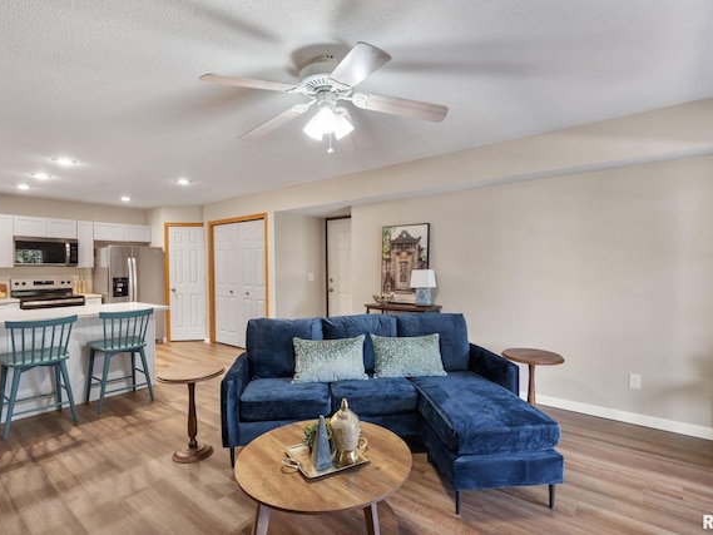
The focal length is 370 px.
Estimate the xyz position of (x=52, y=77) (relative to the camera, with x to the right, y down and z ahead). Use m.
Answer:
(-1.72, -1.08, 2.10)

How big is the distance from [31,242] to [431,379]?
5.89 metres

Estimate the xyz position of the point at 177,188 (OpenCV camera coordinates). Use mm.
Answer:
(-2438, -1075, 5015)

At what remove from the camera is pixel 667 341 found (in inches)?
113

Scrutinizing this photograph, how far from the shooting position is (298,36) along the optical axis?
5.77 feet

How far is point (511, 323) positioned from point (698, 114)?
212 centimetres

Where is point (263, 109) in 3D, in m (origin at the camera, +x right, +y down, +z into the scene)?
(-0.64, -1.10, 2.55)

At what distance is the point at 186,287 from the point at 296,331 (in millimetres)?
4175

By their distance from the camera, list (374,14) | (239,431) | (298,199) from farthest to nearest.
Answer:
1. (298,199)
2. (239,431)
3. (374,14)

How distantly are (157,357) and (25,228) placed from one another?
2626mm

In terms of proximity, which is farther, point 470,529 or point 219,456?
point 219,456

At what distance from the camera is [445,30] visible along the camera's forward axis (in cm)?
171

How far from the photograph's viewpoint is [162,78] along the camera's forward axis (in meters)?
2.12

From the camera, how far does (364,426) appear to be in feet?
6.66

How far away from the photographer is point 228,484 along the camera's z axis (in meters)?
2.26

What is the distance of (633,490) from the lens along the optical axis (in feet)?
6.99

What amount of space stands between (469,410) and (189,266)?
561 cm

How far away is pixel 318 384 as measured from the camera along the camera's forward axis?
2.71m

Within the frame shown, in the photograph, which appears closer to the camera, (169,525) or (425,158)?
(169,525)

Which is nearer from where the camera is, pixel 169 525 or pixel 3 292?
pixel 169 525

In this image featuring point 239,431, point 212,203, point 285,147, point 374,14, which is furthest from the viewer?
point 212,203

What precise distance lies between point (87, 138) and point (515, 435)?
3830 millimetres

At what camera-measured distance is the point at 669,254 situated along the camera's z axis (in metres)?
2.85
